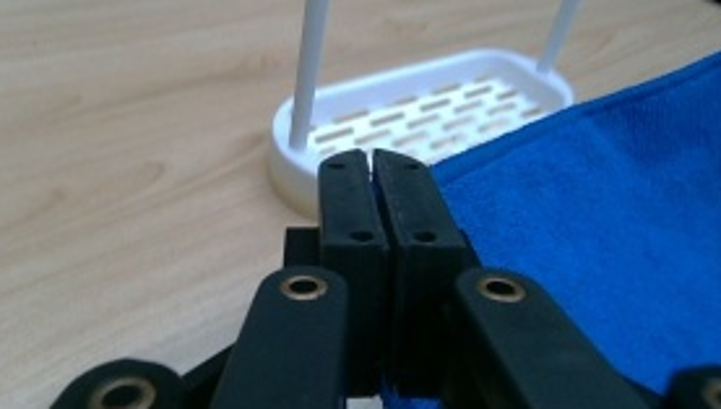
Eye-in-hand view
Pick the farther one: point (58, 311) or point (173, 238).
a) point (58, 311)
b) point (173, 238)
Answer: b)
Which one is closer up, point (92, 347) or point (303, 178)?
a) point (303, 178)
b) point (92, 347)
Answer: b)
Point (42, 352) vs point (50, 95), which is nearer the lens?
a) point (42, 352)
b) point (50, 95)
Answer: a)
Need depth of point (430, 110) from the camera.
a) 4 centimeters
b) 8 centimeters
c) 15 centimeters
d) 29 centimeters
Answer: d)
